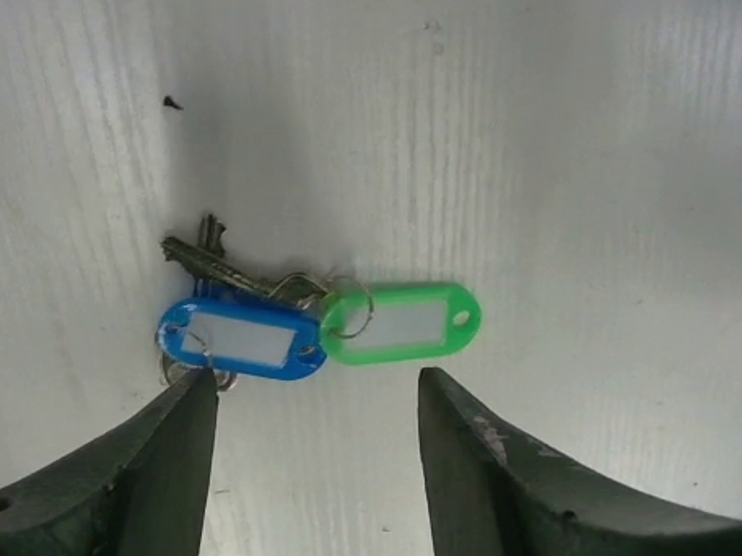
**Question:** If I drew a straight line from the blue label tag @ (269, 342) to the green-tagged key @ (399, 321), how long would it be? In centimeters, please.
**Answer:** 3.8

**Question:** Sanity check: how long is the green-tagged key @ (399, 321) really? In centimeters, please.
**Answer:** 4.7

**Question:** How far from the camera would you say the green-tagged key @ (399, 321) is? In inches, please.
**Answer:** 7.3

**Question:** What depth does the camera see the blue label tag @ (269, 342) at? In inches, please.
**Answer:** 7.1

